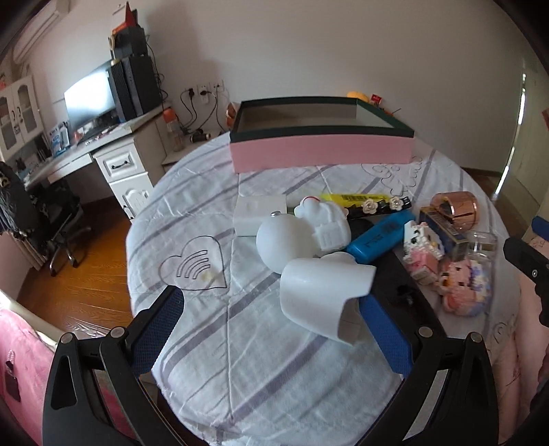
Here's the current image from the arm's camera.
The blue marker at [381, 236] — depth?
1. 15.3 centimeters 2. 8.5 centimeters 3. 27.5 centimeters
1. 15.3 centimeters
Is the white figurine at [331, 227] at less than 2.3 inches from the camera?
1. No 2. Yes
1. No
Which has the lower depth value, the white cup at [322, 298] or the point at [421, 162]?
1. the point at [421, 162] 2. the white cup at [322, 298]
2. the white cup at [322, 298]
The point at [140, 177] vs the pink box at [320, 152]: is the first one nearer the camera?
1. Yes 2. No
2. No
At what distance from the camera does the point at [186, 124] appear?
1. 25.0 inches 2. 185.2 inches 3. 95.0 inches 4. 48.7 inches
4. 48.7 inches
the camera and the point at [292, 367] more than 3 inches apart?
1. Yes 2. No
1. Yes
